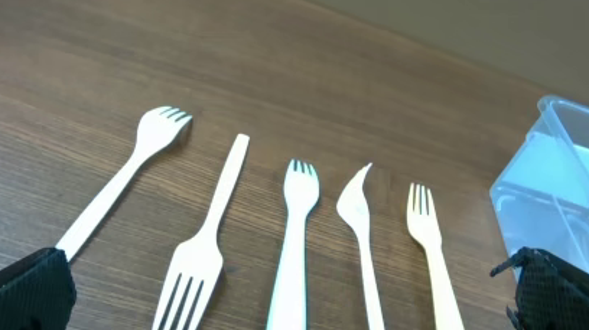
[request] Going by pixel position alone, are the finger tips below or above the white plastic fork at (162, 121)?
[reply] The finger tips appear below the white plastic fork at (162, 121) in the 2D image.
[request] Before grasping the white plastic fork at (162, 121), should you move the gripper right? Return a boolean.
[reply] false
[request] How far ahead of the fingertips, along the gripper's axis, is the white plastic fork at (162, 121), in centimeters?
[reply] The fingertips would draw level with the white plastic fork at (162, 121) after a forward move of 22.5 cm.
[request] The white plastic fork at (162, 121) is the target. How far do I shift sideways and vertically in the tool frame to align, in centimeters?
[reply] To line the gripper up with the white plastic fork at (162, 121) in its own frame, it should move 9.6 cm left and 8.5 cm down.
